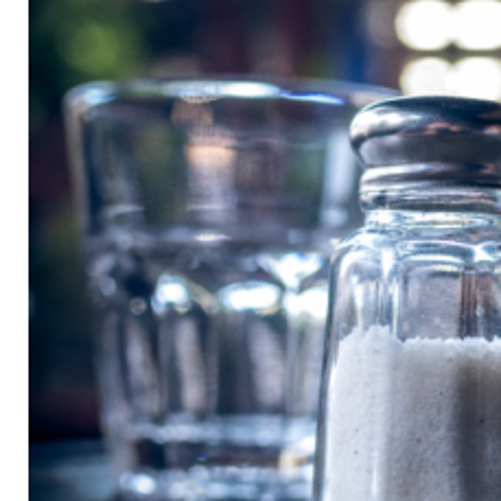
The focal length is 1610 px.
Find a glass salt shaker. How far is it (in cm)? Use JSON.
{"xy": [438, 359], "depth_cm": 34.3}
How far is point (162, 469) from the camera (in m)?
0.434
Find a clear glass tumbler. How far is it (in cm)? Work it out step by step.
Position in the image: (211, 272)
Endpoints: (206, 499), (215, 84)
Size in the image = sqrt((215 - 206)**2 + (499 - 84)**2) = 415 px
Actual size ~ 11.3 cm
Depth = focal length * actual size / size in the image = 1610 * 11.3 / 415 = 43.8 cm
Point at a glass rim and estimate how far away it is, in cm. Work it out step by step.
Position in the image: (226, 88)
Endpoints: (64, 97), (397, 92)
Size in the image = sqrt((397 - 64)**2 + (97 - 92)**2) = 333 px
Actual size ~ 8.9 cm
Depth = focal length * actual size / size in the image = 1610 * 8.9 / 333 = 43.0 cm
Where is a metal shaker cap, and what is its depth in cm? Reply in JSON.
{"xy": [440, 141], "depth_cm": 34.7}
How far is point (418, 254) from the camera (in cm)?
35.5
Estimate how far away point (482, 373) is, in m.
0.345
